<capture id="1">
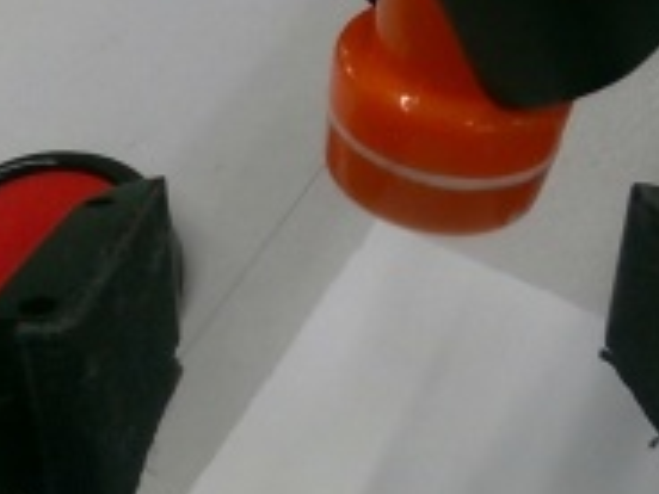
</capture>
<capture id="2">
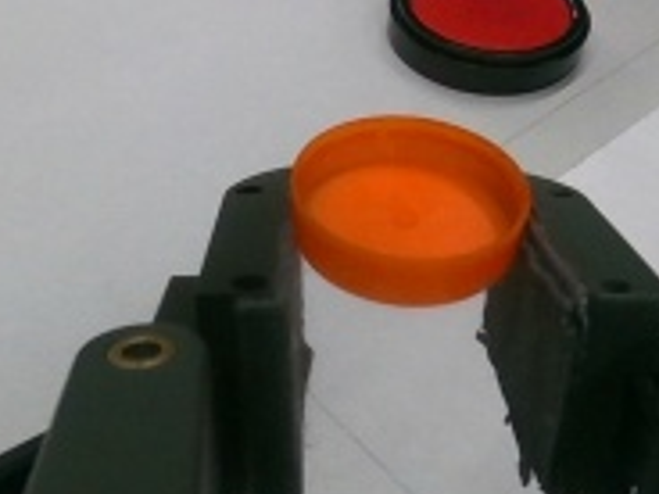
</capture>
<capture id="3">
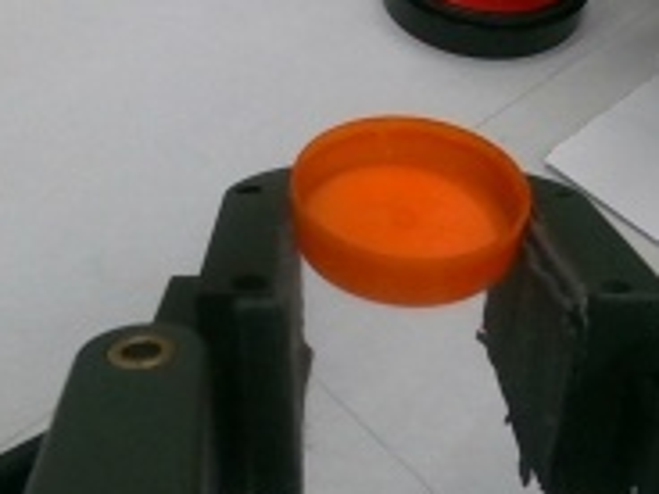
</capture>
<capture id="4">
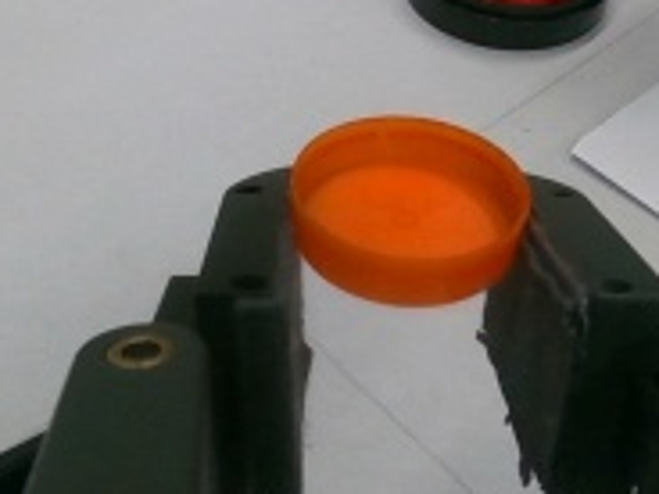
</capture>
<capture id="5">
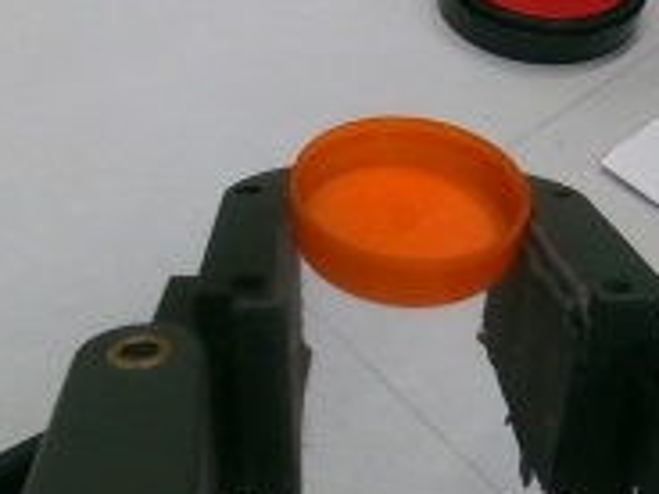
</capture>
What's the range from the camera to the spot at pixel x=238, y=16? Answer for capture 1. 25.2cm
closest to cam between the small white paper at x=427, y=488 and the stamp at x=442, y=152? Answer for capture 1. The stamp
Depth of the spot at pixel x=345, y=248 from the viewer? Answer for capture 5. 7.7cm
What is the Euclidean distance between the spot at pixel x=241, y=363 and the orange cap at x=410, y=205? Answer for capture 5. 2.5cm
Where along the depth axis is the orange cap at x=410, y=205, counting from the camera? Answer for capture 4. 10.9cm
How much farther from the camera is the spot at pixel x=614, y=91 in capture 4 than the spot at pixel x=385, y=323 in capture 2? 4.2cm
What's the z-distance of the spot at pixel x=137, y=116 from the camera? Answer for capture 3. 23.1cm
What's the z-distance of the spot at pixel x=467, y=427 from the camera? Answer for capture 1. 16.9cm
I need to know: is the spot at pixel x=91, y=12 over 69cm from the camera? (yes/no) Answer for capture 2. No
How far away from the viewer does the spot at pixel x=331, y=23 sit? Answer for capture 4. 25.8cm
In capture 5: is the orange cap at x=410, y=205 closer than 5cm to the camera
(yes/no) No
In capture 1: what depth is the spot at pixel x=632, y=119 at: 21.2cm
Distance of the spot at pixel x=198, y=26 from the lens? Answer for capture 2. 28.1cm
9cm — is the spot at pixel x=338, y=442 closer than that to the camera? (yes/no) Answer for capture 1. No
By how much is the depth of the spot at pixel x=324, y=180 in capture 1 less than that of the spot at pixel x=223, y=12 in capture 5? 5.9cm
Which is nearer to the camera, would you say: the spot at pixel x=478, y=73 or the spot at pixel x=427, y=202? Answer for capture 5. The spot at pixel x=427, y=202
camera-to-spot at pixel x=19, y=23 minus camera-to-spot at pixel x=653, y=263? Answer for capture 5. 6.4cm
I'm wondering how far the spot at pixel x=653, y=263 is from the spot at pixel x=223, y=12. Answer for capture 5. 16.2cm
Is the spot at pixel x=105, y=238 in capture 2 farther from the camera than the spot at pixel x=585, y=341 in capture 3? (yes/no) Yes
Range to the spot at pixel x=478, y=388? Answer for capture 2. 18.5cm
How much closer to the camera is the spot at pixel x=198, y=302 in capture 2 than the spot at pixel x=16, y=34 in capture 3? 17.5cm
